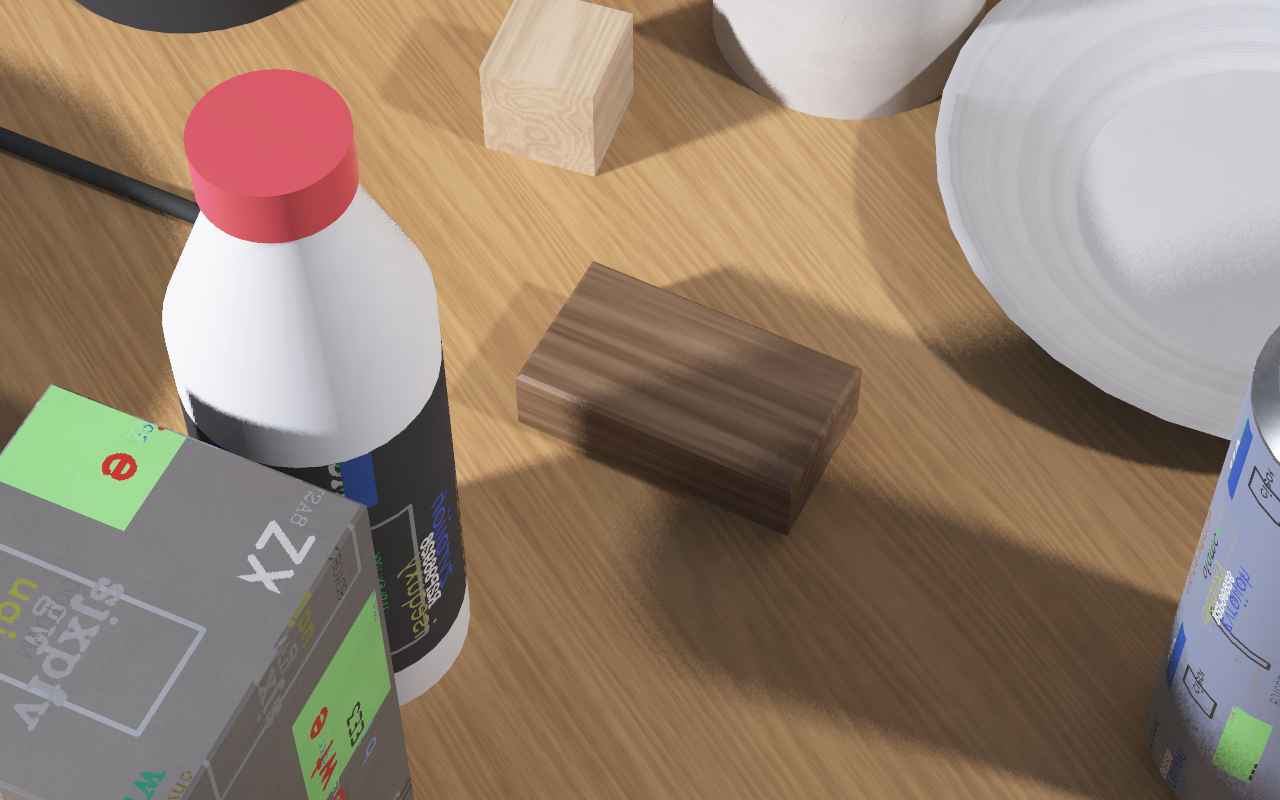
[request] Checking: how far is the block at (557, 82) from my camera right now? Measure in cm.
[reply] I'd say 65.8 cm.
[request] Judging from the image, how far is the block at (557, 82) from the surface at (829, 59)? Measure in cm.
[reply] Close to 7.1 cm.
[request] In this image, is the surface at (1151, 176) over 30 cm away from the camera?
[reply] Yes
